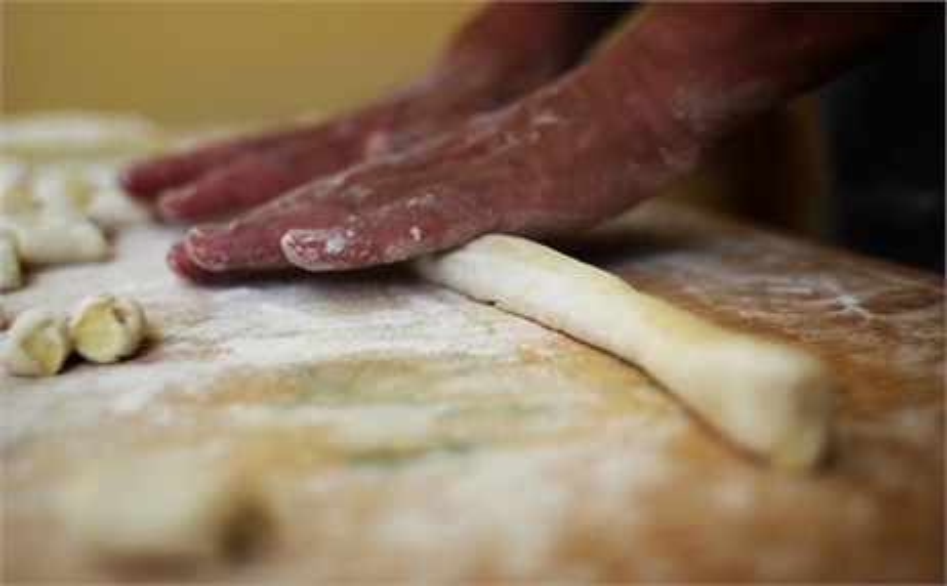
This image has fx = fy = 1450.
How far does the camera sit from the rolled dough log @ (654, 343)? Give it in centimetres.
roughly 34.8cm
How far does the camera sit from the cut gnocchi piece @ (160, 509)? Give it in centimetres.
roughly 29.0cm
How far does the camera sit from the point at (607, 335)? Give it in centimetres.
roughly 36.9cm
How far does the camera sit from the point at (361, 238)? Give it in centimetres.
roughly 42.3cm
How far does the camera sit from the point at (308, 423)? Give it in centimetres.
roughly 33.6cm
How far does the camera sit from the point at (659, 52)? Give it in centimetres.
roughly 44.8cm
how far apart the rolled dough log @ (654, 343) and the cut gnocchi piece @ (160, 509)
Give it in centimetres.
roughly 12.5cm
